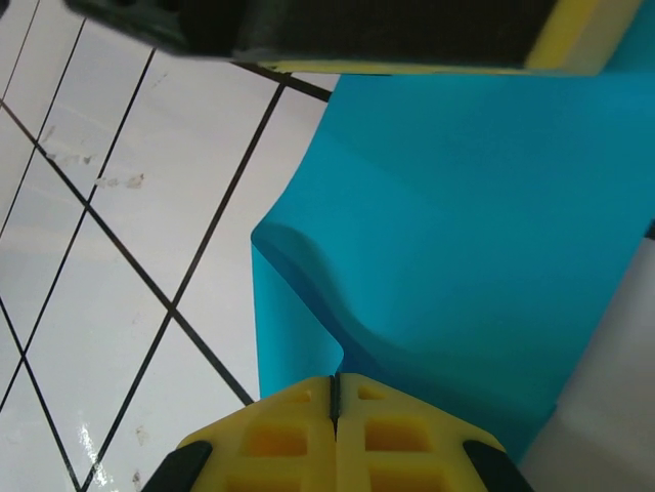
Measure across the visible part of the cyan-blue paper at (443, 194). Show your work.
Actual span ~ 9.3 cm
Edge pixels: (303, 160), (638, 242)
Span in pixels = sqrt((638 - 303)**2 + (242 - 160)**2) = 345 px
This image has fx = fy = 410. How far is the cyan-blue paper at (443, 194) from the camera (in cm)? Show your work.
Distance = focal length * actual span / span in pixels = 410 * 9.3 / 345 = 11.1 cm
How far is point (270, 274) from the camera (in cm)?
13.4
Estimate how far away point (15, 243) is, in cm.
26.9
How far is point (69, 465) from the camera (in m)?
0.191
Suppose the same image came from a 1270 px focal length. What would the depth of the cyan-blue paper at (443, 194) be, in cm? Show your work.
Distance = focal length * actual span / span in pixels = 1270 * 9.3 / 345 = 34.2 cm
